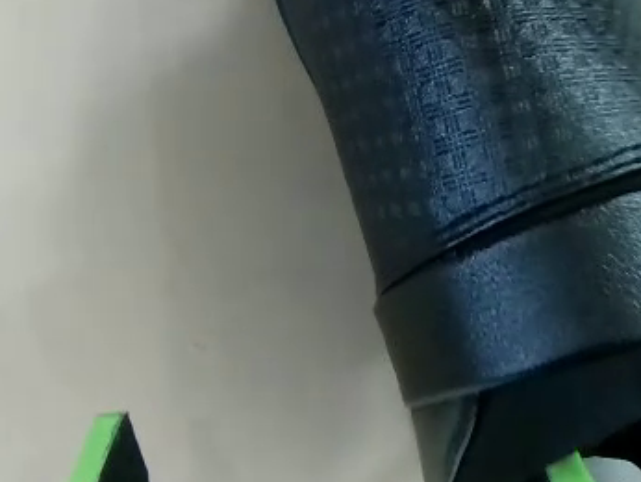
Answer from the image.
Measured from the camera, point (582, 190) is 0.100 meters away.
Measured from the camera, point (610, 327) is 0.096 meters away.
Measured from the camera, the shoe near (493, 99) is 0.104 meters away.
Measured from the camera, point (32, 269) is 0.174 meters away.
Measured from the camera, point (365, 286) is 0.193 meters away.
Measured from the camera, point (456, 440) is 0.113 meters away.
